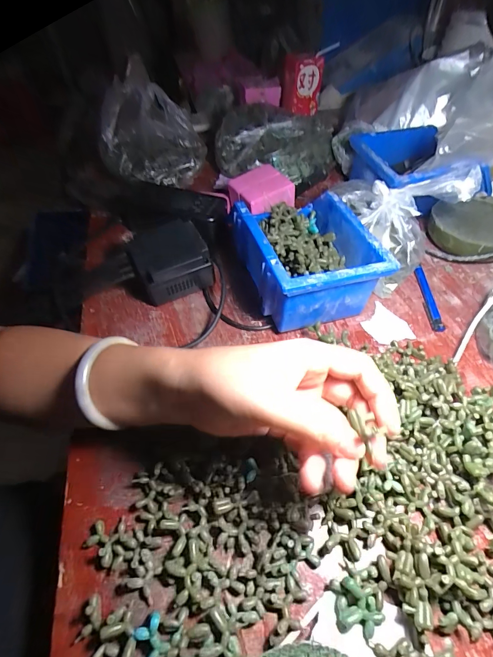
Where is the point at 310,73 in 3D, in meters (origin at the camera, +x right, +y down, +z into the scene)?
(0.122, -0.486, 0.651)

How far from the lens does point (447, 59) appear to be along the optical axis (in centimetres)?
50.6

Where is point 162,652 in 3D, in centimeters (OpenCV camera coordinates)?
(-4.9, 19.1, 21.1)

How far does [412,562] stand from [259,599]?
0.101 m

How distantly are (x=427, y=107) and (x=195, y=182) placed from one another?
0.382 metres

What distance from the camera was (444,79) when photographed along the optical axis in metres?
0.515

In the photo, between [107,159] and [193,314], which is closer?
[193,314]

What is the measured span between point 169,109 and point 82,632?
24.16 inches

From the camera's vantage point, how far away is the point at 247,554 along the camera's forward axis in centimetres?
24.9

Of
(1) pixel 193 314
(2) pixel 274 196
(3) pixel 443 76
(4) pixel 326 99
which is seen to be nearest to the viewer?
(1) pixel 193 314

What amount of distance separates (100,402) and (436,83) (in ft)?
2.086

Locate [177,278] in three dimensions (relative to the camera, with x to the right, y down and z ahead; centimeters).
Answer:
(-7.4, -5.4, 37.5)

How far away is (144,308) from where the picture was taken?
0.395m

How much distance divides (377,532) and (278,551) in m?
0.072

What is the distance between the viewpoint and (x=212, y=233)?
1.420ft

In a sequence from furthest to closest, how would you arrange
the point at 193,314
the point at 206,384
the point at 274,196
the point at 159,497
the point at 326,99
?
1. the point at 326,99
2. the point at 274,196
3. the point at 193,314
4. the point at 159,497
5. the point at 206,384

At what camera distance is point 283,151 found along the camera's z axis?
1.702 feet

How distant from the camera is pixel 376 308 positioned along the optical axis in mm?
393

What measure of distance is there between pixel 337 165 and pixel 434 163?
18.4 centimetres

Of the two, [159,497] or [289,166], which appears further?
[289,166]

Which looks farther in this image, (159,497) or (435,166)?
(435,166)

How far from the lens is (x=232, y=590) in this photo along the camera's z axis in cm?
23.7

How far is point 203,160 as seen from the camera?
55.7cm
